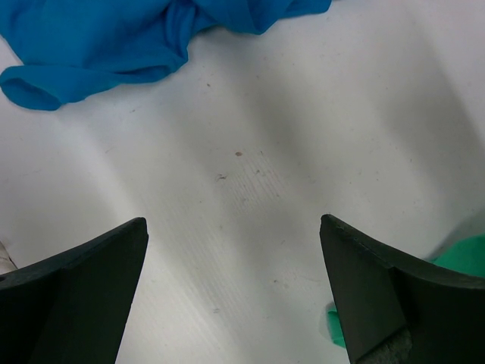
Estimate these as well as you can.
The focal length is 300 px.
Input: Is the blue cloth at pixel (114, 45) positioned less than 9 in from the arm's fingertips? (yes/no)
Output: Yes.
